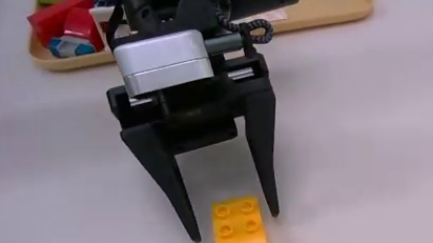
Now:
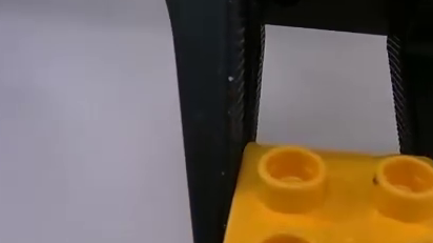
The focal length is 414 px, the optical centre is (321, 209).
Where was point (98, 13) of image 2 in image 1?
[51, 164]
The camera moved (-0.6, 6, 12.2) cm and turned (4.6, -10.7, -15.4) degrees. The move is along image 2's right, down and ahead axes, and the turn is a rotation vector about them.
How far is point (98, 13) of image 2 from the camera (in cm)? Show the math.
In image 1: (51, 164)
Lens distortion: small
Corrected for the turn = (51, 164) rotated by (-4.6, 10.7, 15.4) degrees = (166, 146)
Shift in y = 146 - 13 = 133 px
Pixels from centre = 146 - 209 = -63 px
Depth = (focal length * move down - pixels from centre * move ahead) / shift = (414 * 6 - (-63) * 12.2) / 133 = (2484 - (-768.6)) / 133 = 3252.6 / 133 = 24.5 cm
